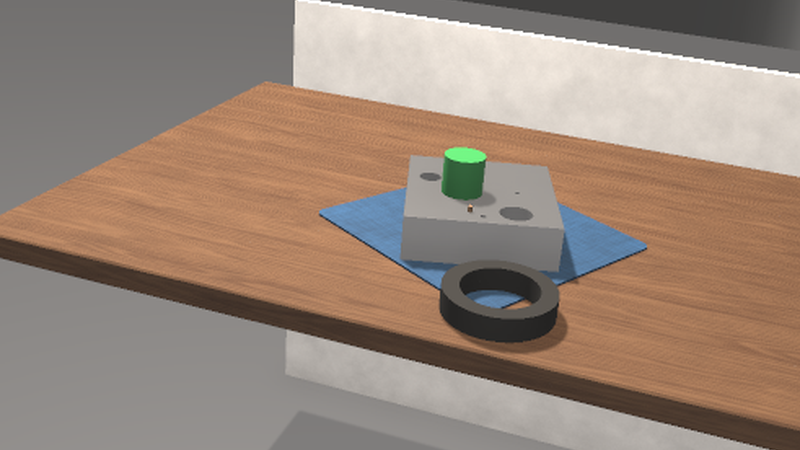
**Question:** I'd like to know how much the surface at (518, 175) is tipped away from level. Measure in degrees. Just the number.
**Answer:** 0

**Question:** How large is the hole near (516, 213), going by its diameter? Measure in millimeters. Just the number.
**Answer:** 35

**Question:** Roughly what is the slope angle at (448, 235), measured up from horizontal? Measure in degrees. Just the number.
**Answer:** 90

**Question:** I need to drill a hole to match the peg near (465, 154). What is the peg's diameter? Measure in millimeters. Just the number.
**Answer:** 44

